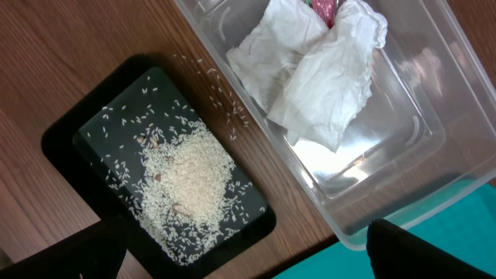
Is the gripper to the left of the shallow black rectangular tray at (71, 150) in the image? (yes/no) No
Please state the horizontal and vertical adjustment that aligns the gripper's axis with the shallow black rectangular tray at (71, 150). You'd move 24 cm to the left and 9 cm down.
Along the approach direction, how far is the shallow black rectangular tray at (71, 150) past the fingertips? 23 cm in the pointing direction.
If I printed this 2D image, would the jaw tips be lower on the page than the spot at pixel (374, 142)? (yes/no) Yes.
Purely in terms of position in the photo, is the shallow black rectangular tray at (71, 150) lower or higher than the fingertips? The shallow black rectangular tray at (71, 150) is higher in the photo.
